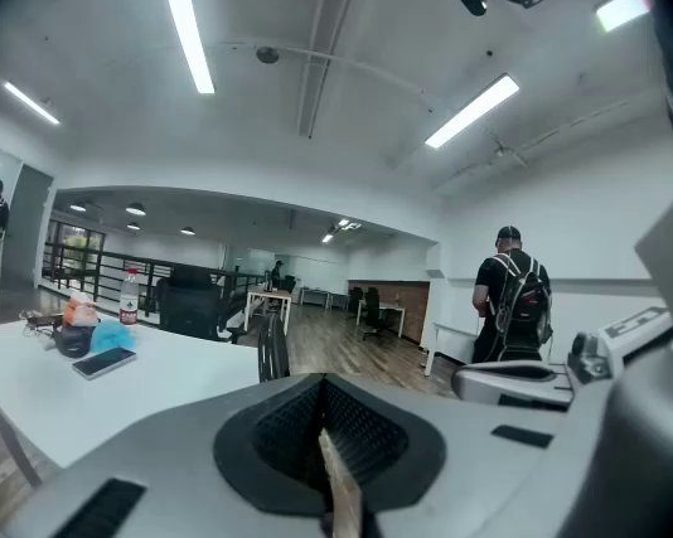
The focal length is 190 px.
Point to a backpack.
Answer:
(517, 303)

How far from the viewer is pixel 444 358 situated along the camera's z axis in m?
3.148

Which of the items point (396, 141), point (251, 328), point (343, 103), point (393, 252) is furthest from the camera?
point (393, 252)

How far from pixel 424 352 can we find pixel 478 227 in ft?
8.303

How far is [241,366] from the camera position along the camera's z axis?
51.6 cm

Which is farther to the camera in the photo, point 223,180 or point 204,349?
point 223,180

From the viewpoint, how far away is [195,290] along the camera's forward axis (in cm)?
134.9

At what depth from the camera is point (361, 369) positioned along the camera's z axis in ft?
7.714

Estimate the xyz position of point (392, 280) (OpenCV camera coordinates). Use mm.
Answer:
(1591, 315, 5319)

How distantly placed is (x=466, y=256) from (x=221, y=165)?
439.0 cm

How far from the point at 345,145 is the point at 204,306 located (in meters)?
3.352

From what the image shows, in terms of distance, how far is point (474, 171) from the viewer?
269.9 cm

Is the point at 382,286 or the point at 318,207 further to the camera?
the point at 382,286

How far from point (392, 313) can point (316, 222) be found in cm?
339.8

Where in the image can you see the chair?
[272,348]

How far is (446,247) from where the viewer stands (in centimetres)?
347.3

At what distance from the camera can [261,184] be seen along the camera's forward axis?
8.991ft

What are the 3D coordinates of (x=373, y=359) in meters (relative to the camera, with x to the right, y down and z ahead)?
(0.601, 1.423, 2.802)

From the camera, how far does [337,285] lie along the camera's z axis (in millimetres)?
5963
